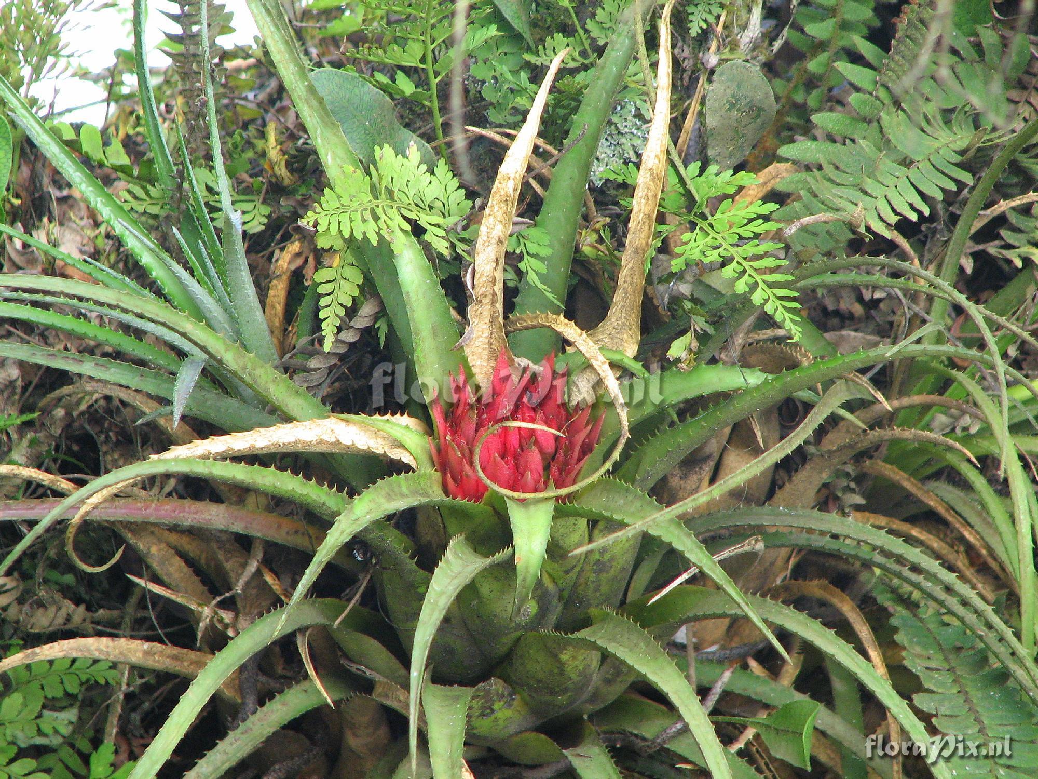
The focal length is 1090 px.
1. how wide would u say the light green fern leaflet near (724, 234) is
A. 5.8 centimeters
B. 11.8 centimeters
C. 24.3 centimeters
A
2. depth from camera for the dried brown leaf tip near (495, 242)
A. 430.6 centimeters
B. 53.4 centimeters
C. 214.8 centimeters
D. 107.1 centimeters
B
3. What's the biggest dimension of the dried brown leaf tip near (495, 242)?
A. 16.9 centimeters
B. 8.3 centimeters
A
